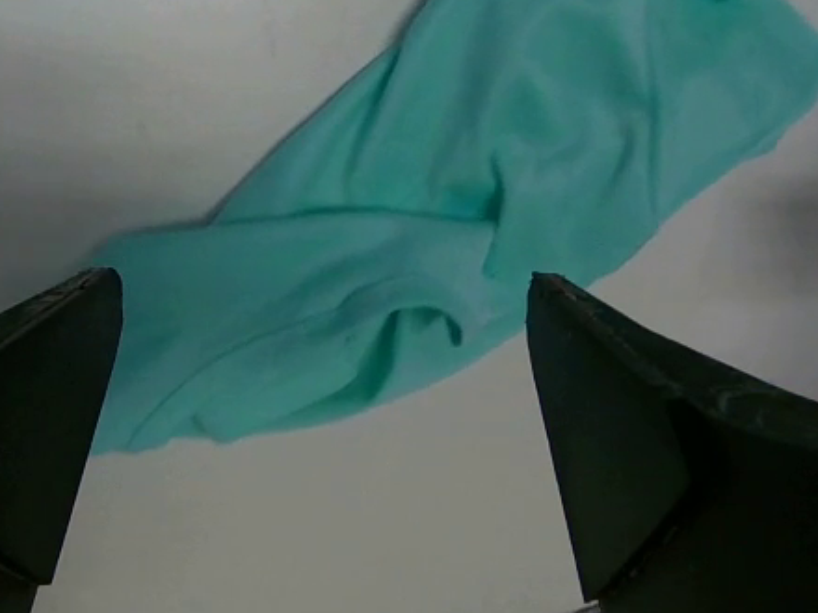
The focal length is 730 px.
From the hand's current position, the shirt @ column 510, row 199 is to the right.
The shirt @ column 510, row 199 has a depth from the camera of 0.338 meters.
